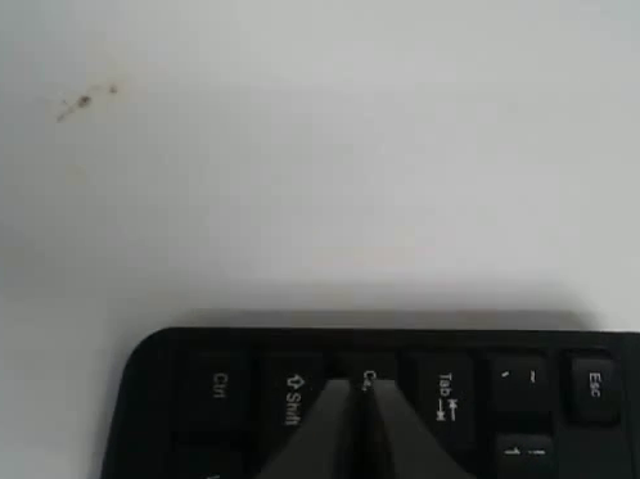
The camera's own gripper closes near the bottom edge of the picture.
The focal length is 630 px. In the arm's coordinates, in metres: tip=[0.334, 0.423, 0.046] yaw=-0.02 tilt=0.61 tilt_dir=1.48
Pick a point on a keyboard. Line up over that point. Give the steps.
Keyboard: pixel (551, 416)
Where the gripper would land: (343, 455)
Offset right in the picture ≈ 0.052 m
Offset up in the picture ≈ 0.010 m
Picture right, in the arm's axes = (cos(yaw), sin(yaw)) = (cos(-0.02), sin(-0.02)) = (1.000, -0.020)
Picture up, in the arm's axes = (-sin(yaw), cos(yaw)) = (0.020, 1.000)
Move = offset right × picture right + offset up × picture up = 0.052 × (1.000, -0.020) + 0.010 × (0.020, 1.000) = (0.052, 0.009) m
Target = tip + move = (0.334, 0.423) + (0.052, 0.009) = (0.386, 0.432) m
Length of the move = √(0.052² + 0.009²) = 0.053 m
Lined up before the move (within 0.02 m)? 0.053 ≥ 0.02, so no
